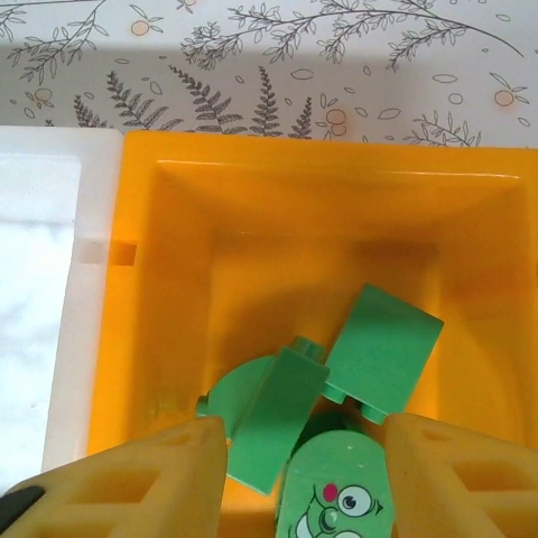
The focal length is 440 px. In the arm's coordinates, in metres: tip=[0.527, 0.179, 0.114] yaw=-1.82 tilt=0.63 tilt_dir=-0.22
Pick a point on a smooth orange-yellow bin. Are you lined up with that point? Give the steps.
Smooth orange-yellow bin: at (326, 151)
Spot straight below the gripper: (308, 417)
Offset right in the picture ~ 0.006 m
Offset up in the picture ~ 0.070 m
Picture right, in the arm's axes = (cos(yaw), sin(yaw)) = (cos(-1.82), sin(-1.82)) = (-0.247, -0.969)
Picture up, in the arm's axes = (-sin(yaw), cos(yaw)) = (0.969, -0.247)
Move = offset right * picture right + offset up * picture up = 0.006 * (-0.247, -0.969) + 0.070 * (0.969, -0.247) = (0.066, -0.023) m
Goal = tip + move = (0.527, 0.179) + (0.066, -0.023) = (0.593, 0.156) m
Length of the move = sqrt(0.066**2 + (-0.023)**2) = 0.070 m
Lined up (within 0.02 m)? 0.070 >= 0.02, so no
